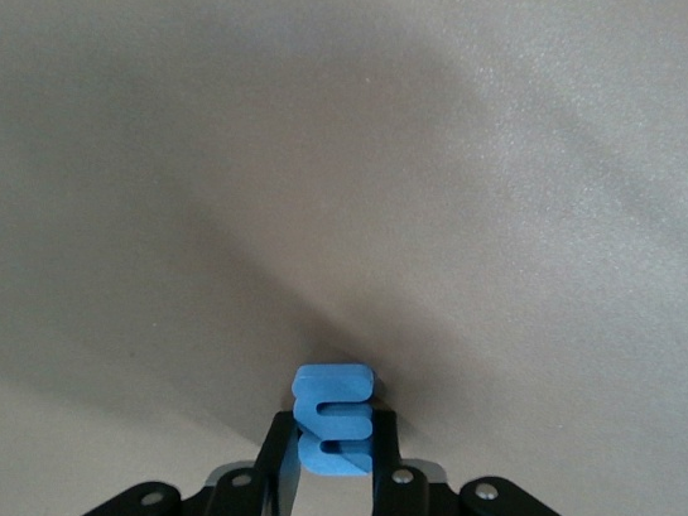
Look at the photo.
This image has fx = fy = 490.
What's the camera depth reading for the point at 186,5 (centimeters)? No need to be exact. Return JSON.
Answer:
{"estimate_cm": 12}
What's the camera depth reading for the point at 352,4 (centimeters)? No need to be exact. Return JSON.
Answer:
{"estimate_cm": 12}
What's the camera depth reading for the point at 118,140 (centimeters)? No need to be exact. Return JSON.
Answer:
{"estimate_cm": 13}
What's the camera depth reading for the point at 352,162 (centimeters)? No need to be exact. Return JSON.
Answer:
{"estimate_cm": 13}
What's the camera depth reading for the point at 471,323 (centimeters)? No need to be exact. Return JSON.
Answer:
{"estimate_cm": 14}
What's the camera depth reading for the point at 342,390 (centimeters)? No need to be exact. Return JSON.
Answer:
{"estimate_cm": 15}
